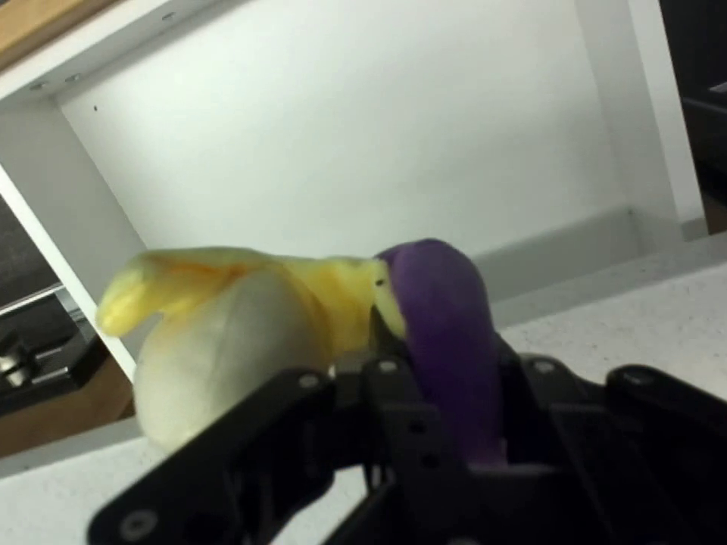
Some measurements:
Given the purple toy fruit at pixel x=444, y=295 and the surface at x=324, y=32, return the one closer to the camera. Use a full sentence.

Checking the purple toy fruit at pixel x=444, y=295 against the surface at x=324, y=32, the one with less depth is the purple toy fruit at pixel x=444, y=295.

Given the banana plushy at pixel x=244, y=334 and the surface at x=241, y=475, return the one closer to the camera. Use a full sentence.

Checking the banana plushy at pixel x=244, y=334 against the surface at x=241, y=475, the one with less depth is the surface at x=241, y=475.

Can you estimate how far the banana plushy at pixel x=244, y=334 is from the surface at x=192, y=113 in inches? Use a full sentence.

From the surface at x=192, y=113 to the banana plushy at pixel x=244, y=334 it is 12.3 inches.

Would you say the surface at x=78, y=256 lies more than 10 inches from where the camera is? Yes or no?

yes

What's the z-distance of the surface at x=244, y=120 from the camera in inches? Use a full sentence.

Relative to the camera, the surface at x=244, y=120 sits at a depth of 16.2 inches.

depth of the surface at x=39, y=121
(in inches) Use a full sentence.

The camera's distance to the surface at x=39, y=121 comes out to 15.3 inches.

